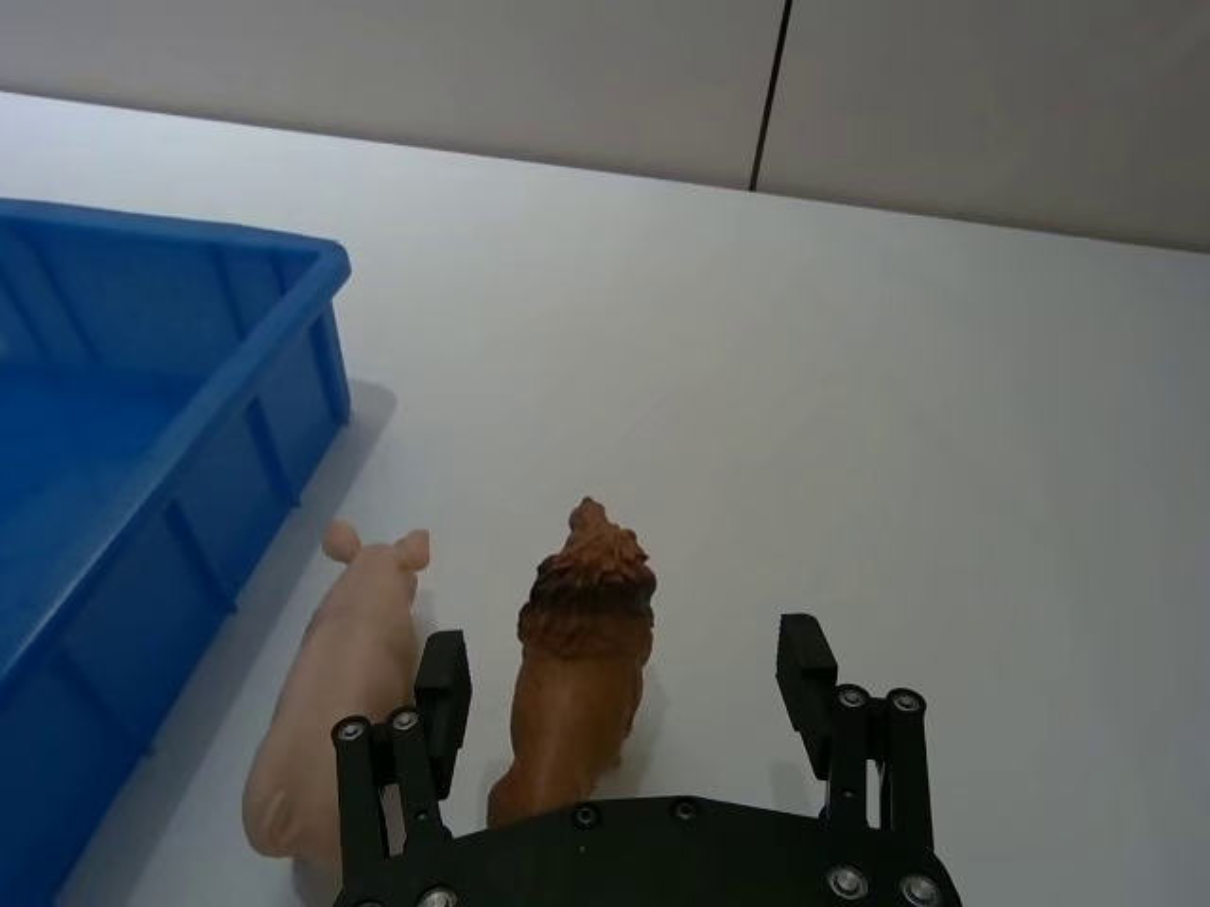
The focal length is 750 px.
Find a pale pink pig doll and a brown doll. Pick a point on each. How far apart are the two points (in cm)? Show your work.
Pale pink pig doll: pixel (354, 662), depth ≈ 18.2 cm
Brown doll: pixel (587, 622), depth ≈ 17.5 cm
Offset in the image plane ≈ 5.8 cm
Depth offset = 18.2 - 17.5 = 0.7 cm
Total distance = √(offset in the image plane² + depth offset²) = √(5.8² + 0.7²) = 5.8 cm
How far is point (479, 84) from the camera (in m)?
0.484
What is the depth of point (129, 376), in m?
0.315
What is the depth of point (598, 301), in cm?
38.4
